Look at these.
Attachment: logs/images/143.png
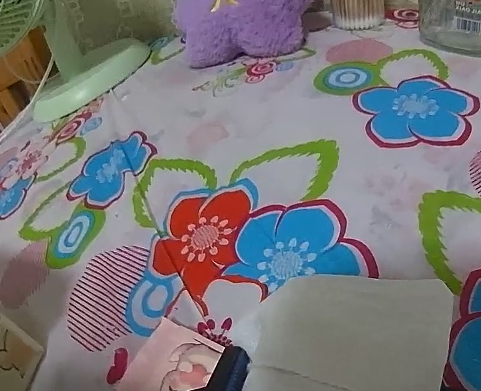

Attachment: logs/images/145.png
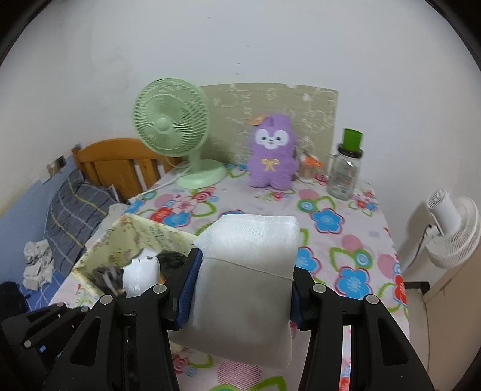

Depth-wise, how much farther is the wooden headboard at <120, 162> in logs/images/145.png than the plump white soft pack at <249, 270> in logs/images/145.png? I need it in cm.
70.6 centimeters.
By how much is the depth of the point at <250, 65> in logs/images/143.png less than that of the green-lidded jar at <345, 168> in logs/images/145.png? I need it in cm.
5.8 centimeters.
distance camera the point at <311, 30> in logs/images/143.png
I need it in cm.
37.8 centimeters.
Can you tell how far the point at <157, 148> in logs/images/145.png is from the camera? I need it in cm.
44.2 centimeters.
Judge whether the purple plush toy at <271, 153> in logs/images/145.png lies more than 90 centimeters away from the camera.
No.
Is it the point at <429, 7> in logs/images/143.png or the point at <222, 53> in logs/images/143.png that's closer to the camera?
The point at <429, 7> in logs/images/143.png.
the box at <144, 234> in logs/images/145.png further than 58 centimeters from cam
No.
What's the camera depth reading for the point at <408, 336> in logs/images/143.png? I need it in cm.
7.9 centimeters.
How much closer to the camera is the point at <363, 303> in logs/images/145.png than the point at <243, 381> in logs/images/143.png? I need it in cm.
3.6 centimeters.
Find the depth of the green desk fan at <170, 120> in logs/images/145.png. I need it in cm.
37.3 centimeters.
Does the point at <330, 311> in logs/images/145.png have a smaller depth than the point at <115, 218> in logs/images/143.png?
Yes.
